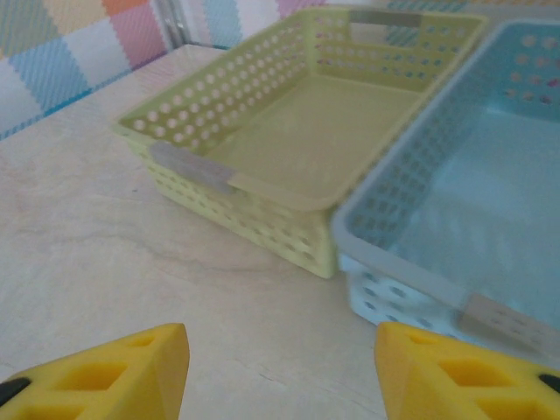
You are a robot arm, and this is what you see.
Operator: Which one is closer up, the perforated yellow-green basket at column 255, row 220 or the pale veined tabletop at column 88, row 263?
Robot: The perforated yellow-green basket is closest.
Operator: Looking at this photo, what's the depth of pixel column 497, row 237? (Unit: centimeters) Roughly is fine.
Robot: It's 24 cm away.
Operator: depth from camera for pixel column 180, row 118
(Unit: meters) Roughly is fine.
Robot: 0.32 m or so.
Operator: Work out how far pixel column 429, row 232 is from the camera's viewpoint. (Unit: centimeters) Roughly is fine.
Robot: The camera is 25 cm from pixel column 429, row 232.
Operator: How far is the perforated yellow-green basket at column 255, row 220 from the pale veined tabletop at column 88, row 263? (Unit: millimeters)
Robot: ~155 mm
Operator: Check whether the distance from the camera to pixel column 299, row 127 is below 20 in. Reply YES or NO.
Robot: YES
